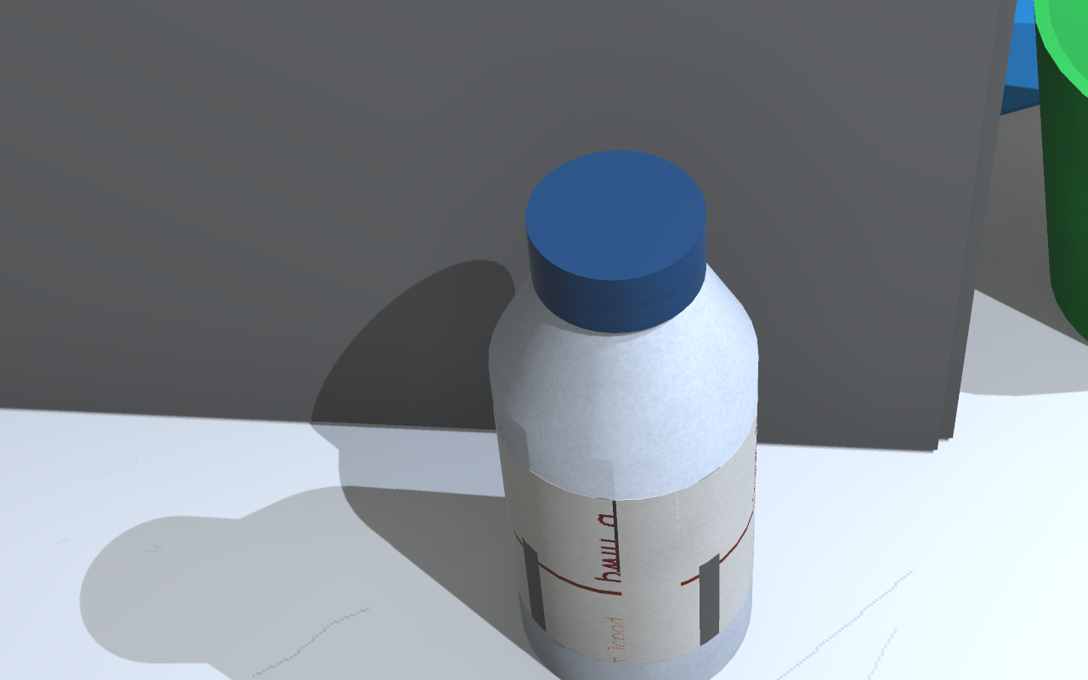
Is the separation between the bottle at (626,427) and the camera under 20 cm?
no
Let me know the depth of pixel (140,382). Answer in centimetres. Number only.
45.3
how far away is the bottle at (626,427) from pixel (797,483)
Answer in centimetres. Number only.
10.6
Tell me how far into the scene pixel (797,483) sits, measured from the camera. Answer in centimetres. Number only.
43.9
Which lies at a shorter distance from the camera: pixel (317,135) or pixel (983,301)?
pixel (317,135)
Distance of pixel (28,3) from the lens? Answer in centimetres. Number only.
37.0
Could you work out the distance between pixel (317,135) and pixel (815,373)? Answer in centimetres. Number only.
11.7
